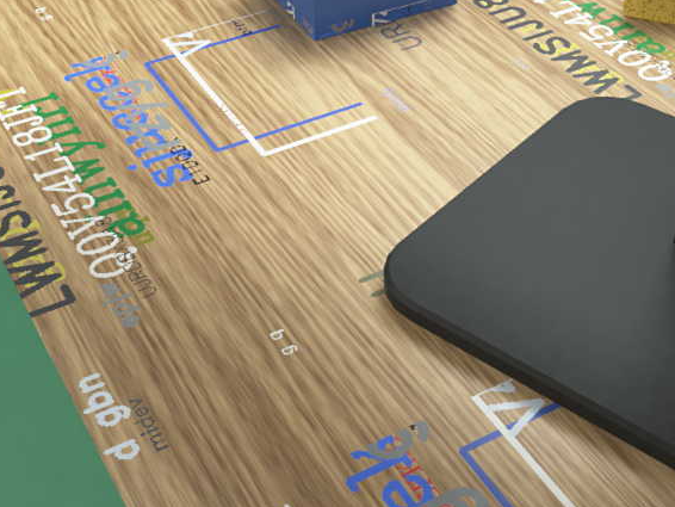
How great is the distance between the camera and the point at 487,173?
45.3 centimetres

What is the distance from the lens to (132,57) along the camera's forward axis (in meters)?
0.545

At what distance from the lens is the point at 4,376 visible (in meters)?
0.388

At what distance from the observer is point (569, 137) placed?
18.53 inches

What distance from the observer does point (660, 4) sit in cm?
55.3

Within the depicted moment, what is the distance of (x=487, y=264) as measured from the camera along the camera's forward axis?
411mm

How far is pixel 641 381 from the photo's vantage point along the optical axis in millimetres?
365

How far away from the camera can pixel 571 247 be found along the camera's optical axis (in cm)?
41.7

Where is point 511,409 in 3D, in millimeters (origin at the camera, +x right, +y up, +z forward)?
(58, -53, 370)

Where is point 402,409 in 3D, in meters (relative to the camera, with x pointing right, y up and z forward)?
(0.022, -0.053, 0.372)

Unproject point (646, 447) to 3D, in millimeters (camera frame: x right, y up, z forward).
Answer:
(99, -62, 351)

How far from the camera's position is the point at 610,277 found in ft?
1.325
